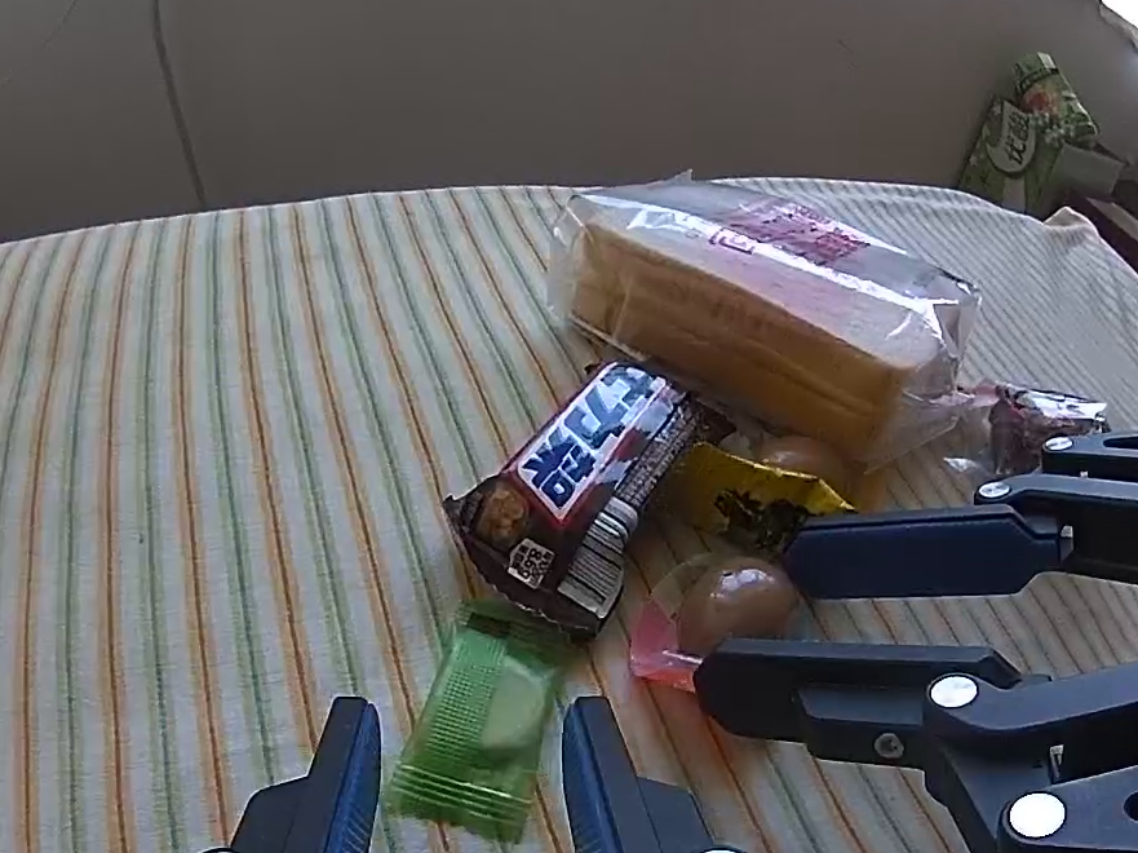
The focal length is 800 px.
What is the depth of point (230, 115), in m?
0.528
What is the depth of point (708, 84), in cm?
62.4
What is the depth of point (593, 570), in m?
0.159
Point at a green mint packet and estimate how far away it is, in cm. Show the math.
Location: (469, 763)
Edge pixels: (427, 700), (543, 733)
Apparent size = √((543 - 427)² + (733 - 700)²) = 121 px
Physical size ≈ 2.2 cm
Depth = focal length × physical size / apparent size = 800 × 2.2 / 121 = 14.5 cm
